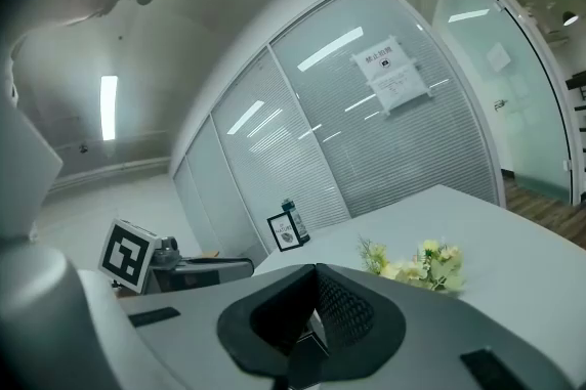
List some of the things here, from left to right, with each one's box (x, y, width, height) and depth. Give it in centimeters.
glass door: [212, 50, 137, 203]; 135.3 cm
black framed sign: [267, 212, 35, 40]; 82.0 cm
green bottle: [282, 199, 28, 45]; 82.4 cm
white paper sign: [353, 37, 77, 75]; 81.5 cm
yellow flower bouquet: [359, 237, 105, 56]; 22.0 cm

